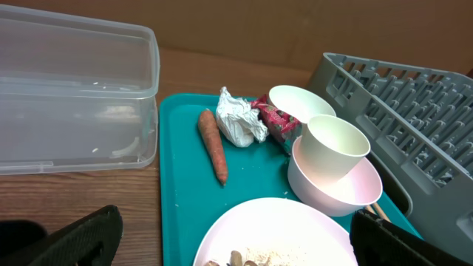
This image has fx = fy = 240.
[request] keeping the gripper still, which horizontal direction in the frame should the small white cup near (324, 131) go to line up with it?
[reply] left
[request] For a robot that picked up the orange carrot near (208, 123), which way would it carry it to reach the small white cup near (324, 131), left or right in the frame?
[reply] right
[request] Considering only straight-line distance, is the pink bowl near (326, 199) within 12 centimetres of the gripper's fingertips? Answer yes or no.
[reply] no
